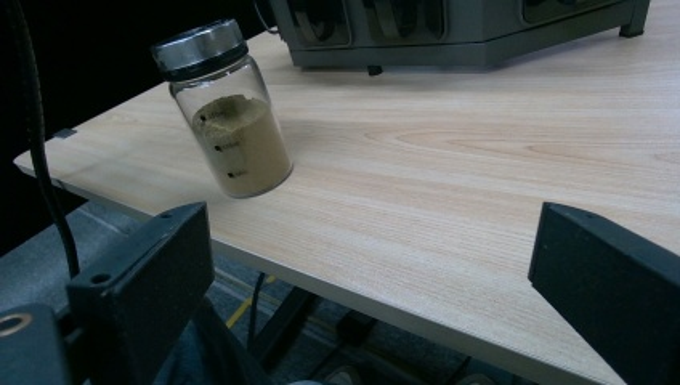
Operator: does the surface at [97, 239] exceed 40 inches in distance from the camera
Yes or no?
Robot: Yes.
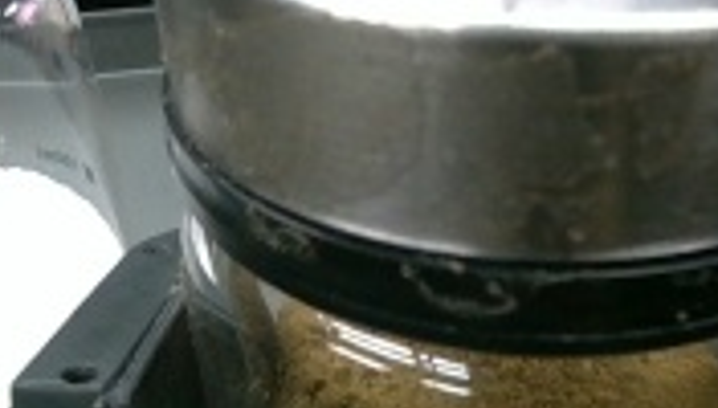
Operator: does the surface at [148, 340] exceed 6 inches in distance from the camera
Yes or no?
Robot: No.
